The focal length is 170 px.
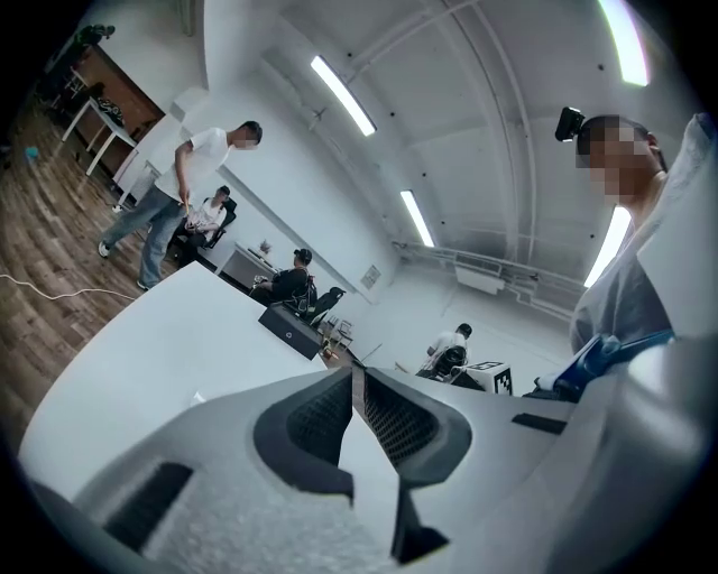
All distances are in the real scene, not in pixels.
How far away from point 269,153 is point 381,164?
1.870 metres

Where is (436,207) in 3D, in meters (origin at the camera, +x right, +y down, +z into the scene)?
(1.363, -1.388, 2.700)

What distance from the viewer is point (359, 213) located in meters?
3.372

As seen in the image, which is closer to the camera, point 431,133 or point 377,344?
point 431,133

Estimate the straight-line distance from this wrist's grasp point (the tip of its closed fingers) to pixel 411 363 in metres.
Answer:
3.414

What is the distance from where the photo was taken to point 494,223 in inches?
83.47

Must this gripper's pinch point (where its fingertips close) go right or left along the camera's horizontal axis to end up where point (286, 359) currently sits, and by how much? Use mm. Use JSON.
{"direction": "left", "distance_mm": 222}

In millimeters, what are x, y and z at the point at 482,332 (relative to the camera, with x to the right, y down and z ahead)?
(2199, 826, 2596)

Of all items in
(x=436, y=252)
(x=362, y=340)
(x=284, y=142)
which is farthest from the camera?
(x=362, y=340)

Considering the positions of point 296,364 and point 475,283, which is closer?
point 296,364

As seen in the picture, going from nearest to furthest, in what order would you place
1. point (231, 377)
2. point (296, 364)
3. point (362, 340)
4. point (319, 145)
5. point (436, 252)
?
point (231, 377) < point (296, 364) < point (319, 145) < point (436, 252) < point (362, 340)

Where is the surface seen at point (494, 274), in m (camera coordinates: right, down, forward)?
(2.177, -0.198, 2.335)

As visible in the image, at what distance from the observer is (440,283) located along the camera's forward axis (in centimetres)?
361.7

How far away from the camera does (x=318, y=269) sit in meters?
3.286

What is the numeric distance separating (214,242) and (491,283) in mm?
4347

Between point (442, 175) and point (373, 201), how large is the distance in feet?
4.792

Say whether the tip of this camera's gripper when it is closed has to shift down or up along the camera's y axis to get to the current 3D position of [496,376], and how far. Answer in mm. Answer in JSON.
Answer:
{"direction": "down", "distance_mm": 79}

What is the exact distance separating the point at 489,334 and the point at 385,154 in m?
3.533

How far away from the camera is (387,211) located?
337.2 centimetres

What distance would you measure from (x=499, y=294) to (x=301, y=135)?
4.620 meters

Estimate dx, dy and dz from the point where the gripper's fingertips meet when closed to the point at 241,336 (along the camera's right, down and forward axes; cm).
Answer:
(-32.1, 8.1, 27.9)

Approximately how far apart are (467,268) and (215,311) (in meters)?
3.292

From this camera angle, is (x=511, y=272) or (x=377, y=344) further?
(x=377, y=344)

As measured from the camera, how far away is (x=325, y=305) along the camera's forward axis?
6.561ft

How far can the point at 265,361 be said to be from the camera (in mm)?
375

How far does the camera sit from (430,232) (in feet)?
8.573

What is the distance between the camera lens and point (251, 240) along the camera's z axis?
8.101ft
